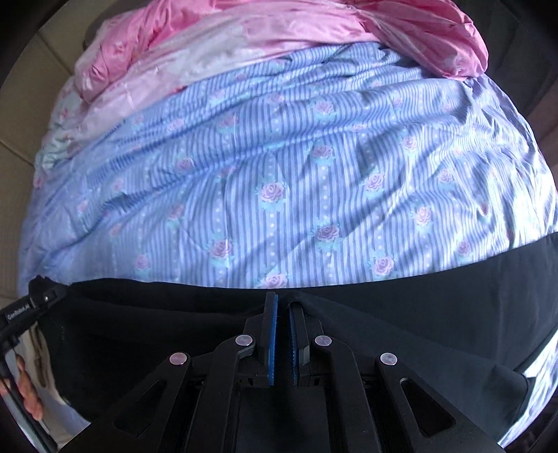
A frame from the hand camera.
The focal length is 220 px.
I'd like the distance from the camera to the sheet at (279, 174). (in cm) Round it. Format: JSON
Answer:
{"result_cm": 20}
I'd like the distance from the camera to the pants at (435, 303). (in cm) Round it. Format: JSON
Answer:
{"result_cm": 16}
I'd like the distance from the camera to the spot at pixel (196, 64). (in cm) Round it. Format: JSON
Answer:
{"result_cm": 23}
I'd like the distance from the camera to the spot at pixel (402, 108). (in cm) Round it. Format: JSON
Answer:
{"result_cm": 20}
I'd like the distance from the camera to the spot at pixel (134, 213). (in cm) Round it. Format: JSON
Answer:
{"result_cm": 22}
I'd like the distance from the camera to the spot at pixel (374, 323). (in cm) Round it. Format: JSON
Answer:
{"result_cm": 15}
